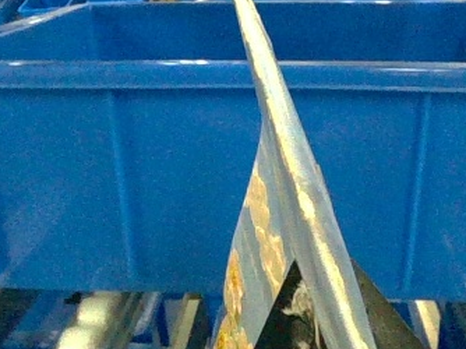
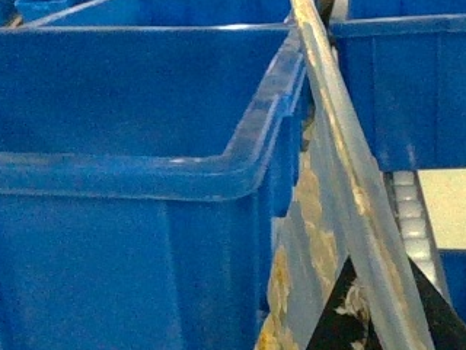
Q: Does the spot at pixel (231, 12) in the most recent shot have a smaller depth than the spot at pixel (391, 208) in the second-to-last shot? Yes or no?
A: No.
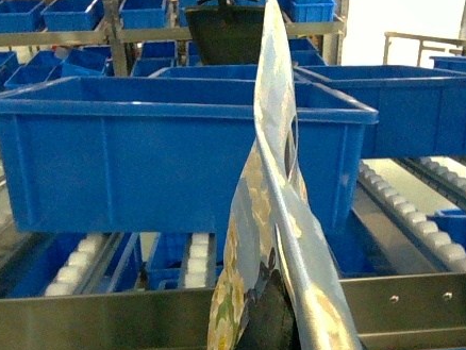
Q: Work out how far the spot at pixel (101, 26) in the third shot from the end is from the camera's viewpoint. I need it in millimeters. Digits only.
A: 685
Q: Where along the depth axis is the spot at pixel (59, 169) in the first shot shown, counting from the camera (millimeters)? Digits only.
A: 363
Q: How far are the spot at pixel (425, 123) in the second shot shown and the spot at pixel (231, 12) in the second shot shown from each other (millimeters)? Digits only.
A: 469
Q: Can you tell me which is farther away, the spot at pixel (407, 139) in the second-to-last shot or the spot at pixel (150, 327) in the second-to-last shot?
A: spot at pixel (407, 139) in the second-to-last shot
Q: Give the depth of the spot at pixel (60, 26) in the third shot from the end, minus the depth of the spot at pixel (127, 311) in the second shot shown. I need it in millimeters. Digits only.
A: 297
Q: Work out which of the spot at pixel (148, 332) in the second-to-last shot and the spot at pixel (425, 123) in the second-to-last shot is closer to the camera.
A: spot at pixel (148, 332) in the second-to-last shot
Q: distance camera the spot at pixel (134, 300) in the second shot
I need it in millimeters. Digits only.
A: 297
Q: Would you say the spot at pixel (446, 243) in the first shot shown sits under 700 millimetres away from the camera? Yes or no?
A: Yes.
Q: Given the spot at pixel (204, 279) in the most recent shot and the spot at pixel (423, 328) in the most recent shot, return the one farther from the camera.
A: spot at pixel (204, 279) in the most recent shot
